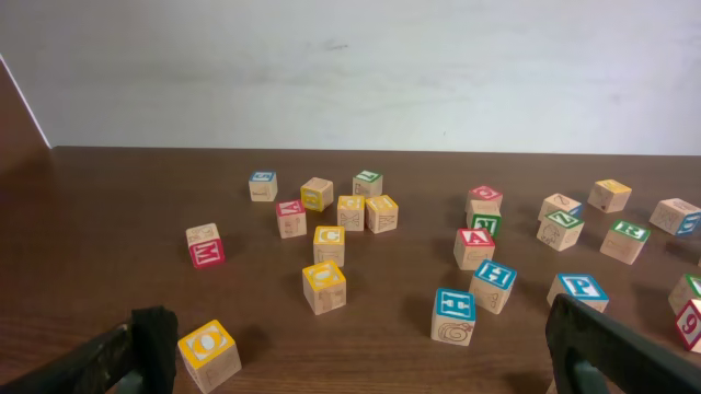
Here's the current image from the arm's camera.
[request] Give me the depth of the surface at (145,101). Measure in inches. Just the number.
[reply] 23.4
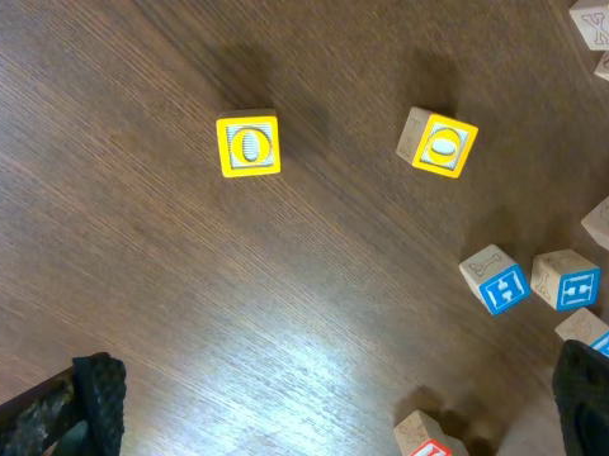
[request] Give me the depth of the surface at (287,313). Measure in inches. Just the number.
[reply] 11.5
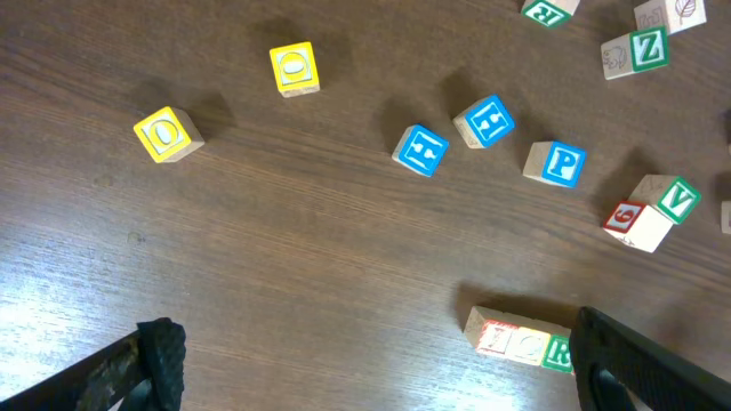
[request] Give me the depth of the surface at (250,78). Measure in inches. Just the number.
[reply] 11.5
